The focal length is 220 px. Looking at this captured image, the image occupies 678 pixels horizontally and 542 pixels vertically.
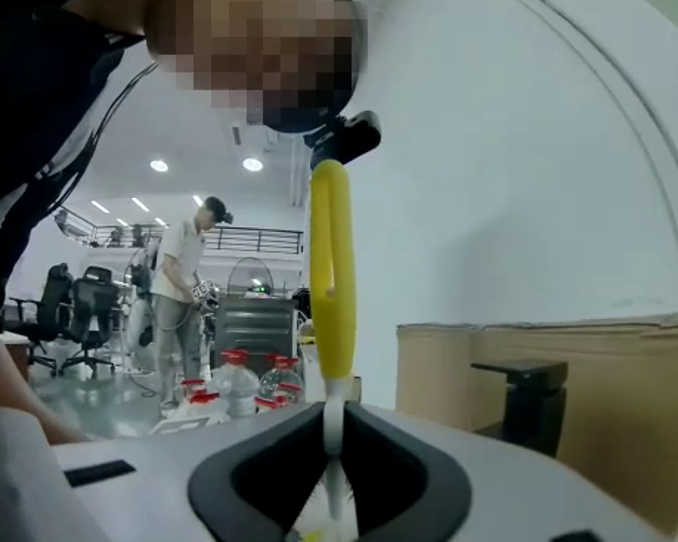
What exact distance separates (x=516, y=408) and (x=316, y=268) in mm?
196

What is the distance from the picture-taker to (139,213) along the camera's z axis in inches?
202.50

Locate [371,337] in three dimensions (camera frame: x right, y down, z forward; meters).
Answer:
(0.129, 0.261, 0.845)

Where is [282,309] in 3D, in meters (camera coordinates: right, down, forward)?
(-0.340, 0.229, 1.306)

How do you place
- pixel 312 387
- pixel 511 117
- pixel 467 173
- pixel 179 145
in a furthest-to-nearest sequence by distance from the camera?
pixel 179 145 > pixel 312 387 > pixel 467 173 > pixel 511 117

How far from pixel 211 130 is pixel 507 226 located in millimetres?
5879

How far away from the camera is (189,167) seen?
500.6 centimetres

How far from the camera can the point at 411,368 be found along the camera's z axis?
496mm

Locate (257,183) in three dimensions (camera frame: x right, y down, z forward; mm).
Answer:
(-2335, -2557, 6123)

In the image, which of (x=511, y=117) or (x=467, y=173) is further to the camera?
(x=467, y=173)

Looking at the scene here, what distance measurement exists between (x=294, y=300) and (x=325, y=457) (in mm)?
1280

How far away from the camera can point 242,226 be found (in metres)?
6.45

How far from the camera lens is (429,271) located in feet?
1.72

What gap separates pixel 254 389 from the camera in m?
0.97

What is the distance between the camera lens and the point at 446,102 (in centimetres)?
46.9

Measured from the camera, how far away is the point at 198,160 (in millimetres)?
4881

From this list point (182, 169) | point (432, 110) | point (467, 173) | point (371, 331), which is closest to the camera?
point (467, 173)

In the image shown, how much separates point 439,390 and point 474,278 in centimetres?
22.9

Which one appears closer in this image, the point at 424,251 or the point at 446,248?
the point at 446,248

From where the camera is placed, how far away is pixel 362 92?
3.994ft

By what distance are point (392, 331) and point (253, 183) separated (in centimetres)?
663.2

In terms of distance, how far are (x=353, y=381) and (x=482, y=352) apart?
2.277 ft

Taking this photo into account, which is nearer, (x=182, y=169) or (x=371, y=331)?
(x=371, y=331)
